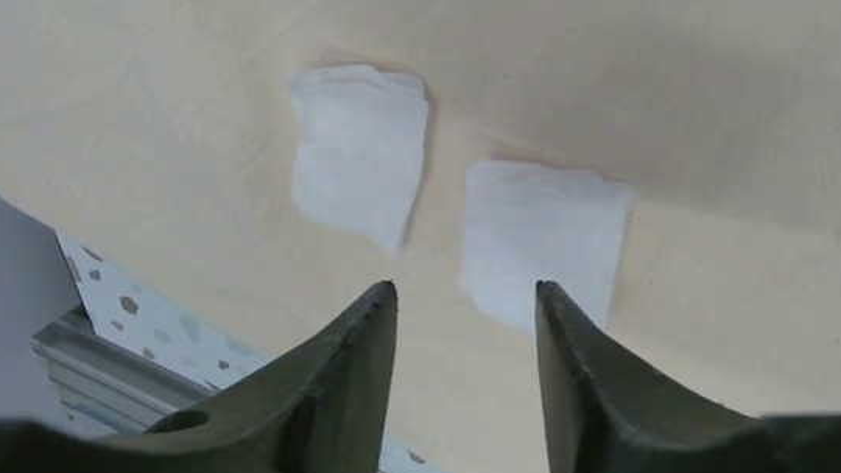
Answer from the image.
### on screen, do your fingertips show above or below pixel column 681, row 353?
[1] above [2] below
[1]

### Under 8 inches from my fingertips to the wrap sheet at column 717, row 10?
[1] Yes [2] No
[1]

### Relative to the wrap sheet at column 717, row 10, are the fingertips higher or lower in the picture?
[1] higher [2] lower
[2]

